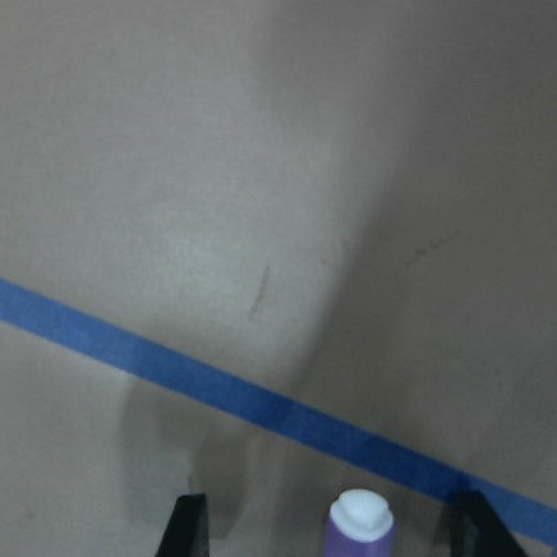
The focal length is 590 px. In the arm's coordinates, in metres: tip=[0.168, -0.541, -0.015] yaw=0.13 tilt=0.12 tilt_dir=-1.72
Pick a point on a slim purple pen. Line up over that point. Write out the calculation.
Slim purple pen: at (359, 523)
Where the gripper would land: (327, 521)
Gap right in the image ≈ 0.007 m
Gap up in the image ≈ 0.010 m
Image right, in the arm's axes = (cos(yaw), sin(yaw)) = (cos(0.13), sin(0.13)) = (0.992, 0.130)
Image up, in the arm's axes = (-sin(yaw), cos(yaw)) = (-0.130, 0.992)
Move = gap right × image right + gap up × image up = 0.007 × (0.992, 0.130) + 0.010 × (-0.130, 0.992) = (0.006, 0.011) m
New position = tip + move = (0.168, -0.541) + (0.006, 0.011) = (0.174, -0.530) m
Length of the move = √(0.006² + 0.011²) = 0.013 m
Lined up to begin with (within 0.02 m)? 0.013 < 0.02, so yes
